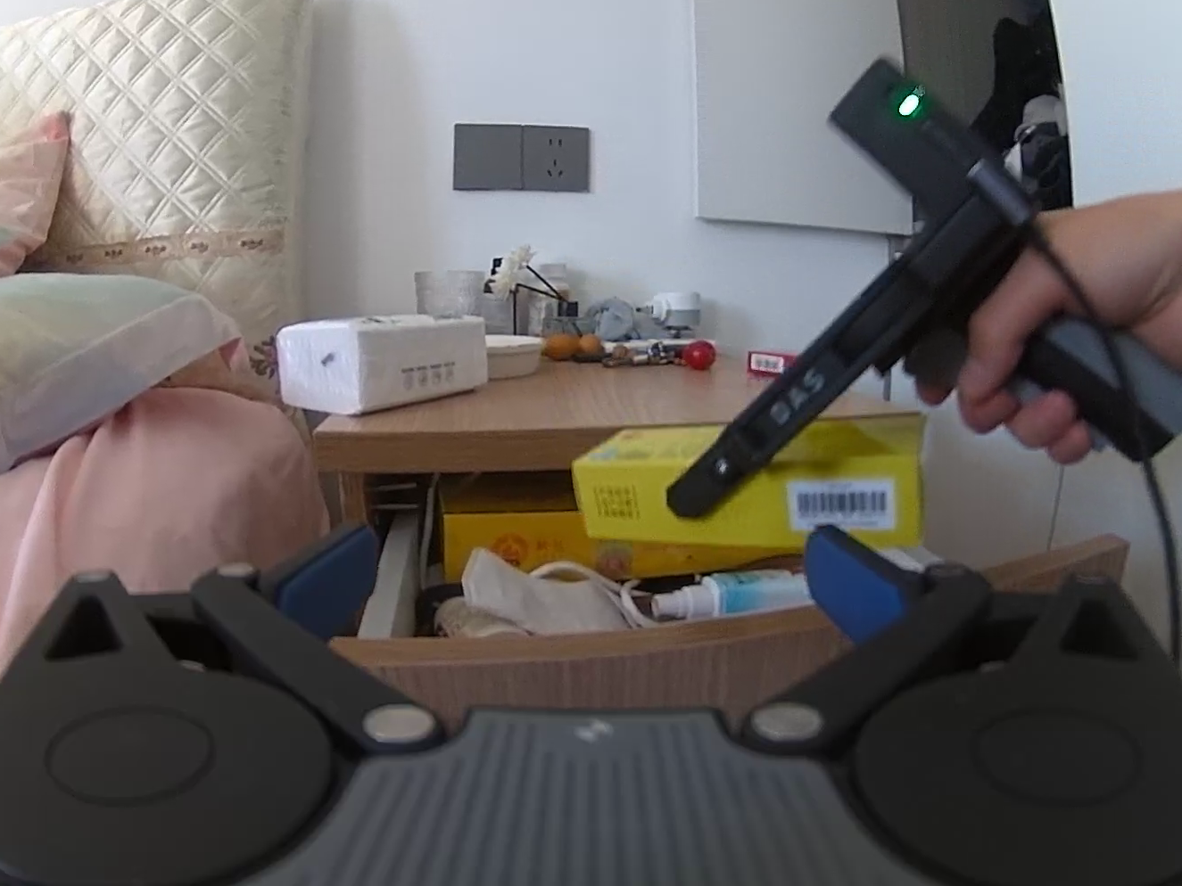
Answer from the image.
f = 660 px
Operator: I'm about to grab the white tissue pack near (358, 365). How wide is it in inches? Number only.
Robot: 2.3
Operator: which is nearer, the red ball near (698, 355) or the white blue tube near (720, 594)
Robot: white blue tube
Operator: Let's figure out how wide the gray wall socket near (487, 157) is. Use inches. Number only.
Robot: 3.4
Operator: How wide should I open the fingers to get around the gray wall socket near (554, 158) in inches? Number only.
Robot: 3.4
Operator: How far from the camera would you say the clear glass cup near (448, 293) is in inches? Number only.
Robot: 27.4
